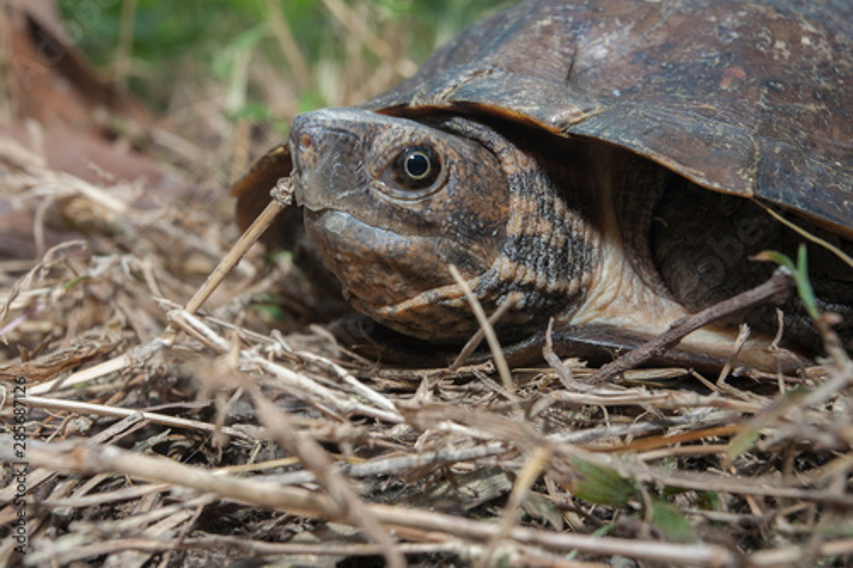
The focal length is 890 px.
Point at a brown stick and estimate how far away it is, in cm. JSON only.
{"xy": [696, 323], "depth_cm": 18.5}
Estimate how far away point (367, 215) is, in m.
0.201
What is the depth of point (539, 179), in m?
0.222
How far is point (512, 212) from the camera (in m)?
0.216
